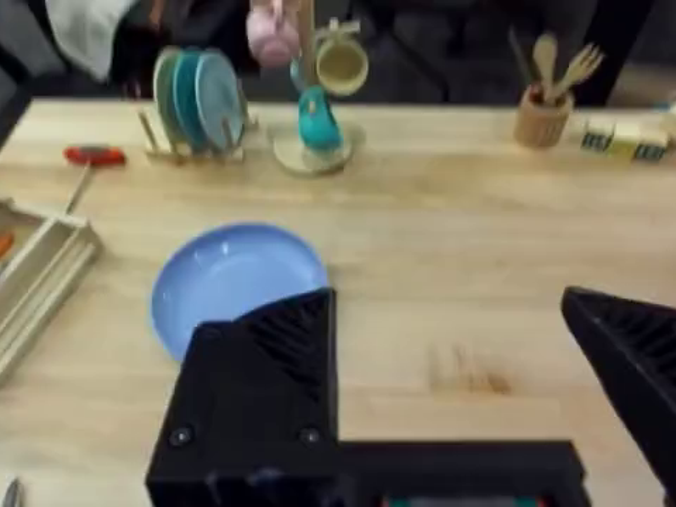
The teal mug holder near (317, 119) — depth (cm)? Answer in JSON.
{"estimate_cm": 58.3}
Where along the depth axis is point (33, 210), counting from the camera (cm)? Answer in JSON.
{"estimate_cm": 56.4}
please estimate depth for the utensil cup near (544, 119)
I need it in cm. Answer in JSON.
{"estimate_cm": 61.5}
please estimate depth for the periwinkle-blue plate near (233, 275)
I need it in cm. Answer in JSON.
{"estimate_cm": 54.8}
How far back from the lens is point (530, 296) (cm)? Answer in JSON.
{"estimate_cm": 52.4}
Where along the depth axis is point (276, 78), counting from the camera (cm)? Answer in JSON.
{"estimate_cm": 221.2}
